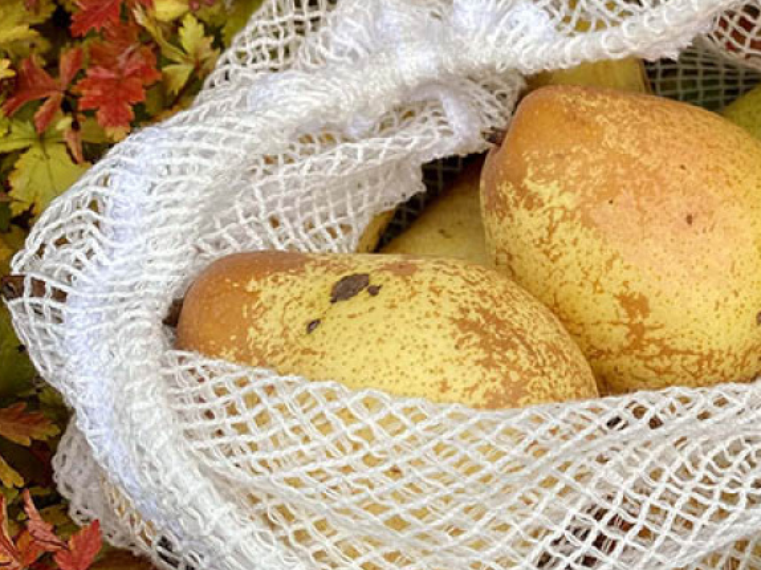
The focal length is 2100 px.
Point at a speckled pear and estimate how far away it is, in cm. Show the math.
Position in the image: (383, 328)
Edge pixels: (184, 296), (586, 363)
Size in pixels = √((586 − 184)² + (363 − 296)²) = 408 px
Physical size ≈ 9.4 cm
Depth = focal length × physical size / size in pixels = 2100 × 9.4 / 408 = 48.4 cm
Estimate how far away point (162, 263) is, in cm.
48.7
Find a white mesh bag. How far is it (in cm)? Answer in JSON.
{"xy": [642, 477], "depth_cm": 47.2}
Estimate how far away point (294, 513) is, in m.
0.472
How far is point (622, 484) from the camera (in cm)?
46.9
